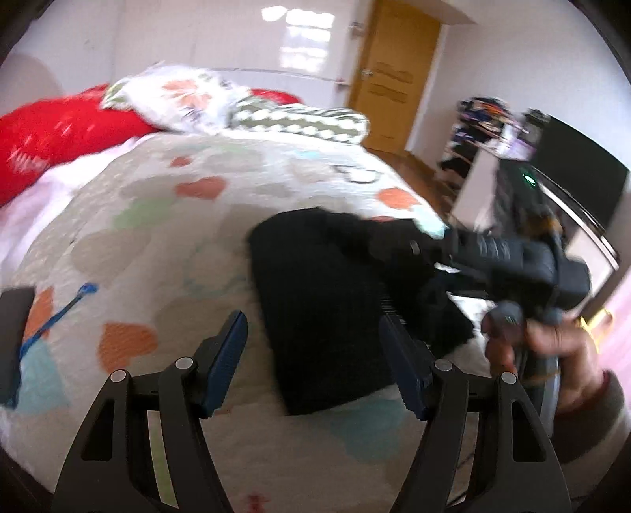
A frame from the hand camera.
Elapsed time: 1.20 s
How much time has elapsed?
The elapsed time is 1.20 s.
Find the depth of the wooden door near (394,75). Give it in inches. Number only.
85
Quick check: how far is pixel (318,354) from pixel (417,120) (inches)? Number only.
133
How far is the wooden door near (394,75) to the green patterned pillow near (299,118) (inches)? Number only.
100
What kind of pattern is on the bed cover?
It has heart shapes in orange and other soft colours on a pale background.
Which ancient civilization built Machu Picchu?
The Inca.
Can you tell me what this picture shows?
A bedroom seen from a gripper's camera, with a black cloth item lying on a bed and a person's hand holding a second black gripper on the right.
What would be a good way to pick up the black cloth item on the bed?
Pinch a fold and lift gently.
